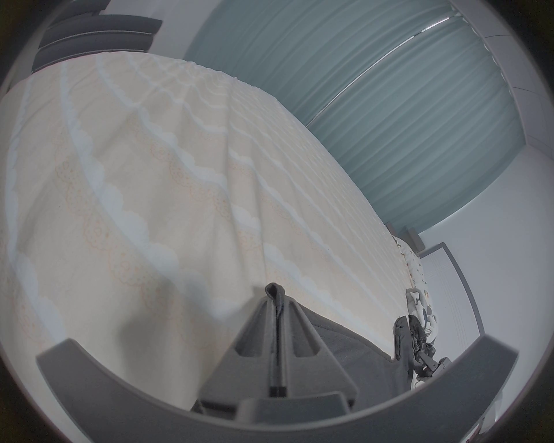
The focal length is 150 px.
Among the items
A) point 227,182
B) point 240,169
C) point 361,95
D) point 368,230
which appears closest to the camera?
point 227,182

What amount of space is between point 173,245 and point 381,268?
1.643 ft

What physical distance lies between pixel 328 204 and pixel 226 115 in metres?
0.263

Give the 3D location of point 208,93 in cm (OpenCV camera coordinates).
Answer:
(-14.4, -27.0, 23.7)

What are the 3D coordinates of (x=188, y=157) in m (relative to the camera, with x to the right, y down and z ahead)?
(-0.086, -0.063, 0.127)

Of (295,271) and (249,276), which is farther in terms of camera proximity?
(295,271)

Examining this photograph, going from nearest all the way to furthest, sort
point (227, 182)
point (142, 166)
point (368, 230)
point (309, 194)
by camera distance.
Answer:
point (142, 166) < point (227, 182) < point (309, 194) < point (368, 230)

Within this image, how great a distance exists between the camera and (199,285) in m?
0.082

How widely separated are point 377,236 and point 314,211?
1.654ft

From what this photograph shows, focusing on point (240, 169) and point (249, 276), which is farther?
point (240, 169)

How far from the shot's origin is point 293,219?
7.62 inches

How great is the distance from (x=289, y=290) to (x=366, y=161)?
1.505 metres

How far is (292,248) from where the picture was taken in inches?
6.41

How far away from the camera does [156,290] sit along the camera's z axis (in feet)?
0.216

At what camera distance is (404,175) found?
1162 mm

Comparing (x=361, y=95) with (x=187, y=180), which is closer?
(x=187, y=180)

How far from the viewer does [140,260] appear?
0.220 ft

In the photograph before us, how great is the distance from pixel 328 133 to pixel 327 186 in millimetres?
1104

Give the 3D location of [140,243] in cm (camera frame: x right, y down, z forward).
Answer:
(-8.3, 1.4, 7.1)

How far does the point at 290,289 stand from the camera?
131mm

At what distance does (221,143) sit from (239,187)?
6.5 cm

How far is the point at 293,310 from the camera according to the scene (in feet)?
0.239

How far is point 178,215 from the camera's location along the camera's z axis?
9.6cm
